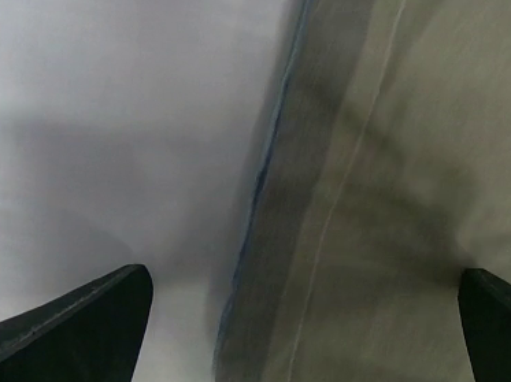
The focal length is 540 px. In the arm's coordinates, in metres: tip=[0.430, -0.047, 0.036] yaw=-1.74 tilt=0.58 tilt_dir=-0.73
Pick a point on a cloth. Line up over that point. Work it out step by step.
Cloth: at (496, 111)
Going straight down, the gripper lands at: (304, 277)
Gap right in the picture ≈ 0.054 m
Gap up in the picture ≈ 0.044 m
Picture right, in the arm's axes = (cos(yaw), sin(yaw)) = (cos(-1.74), sin(-1.74)) = (-0.168, -0.986)
Picture up, in the arm's axes = (-sin(yaw), cos(yaw)) = (0.986, -0.168)
Move = gap right × picture right + gap up × picture up = 0.054 × (-0.168, -0.986) + 0.044 × (0.986, -0.168) = (0.034, -0.061) m
Goal = tip + move = (0.430, -0.047) + (0.034, -0.061) = (0.464, -0.108) m
Length of the move = √(0.034² + (-0.061)²) = 0.070 m
Lined up before moving (within 0.02 m)? 0.070 ≥ 0.02, so no
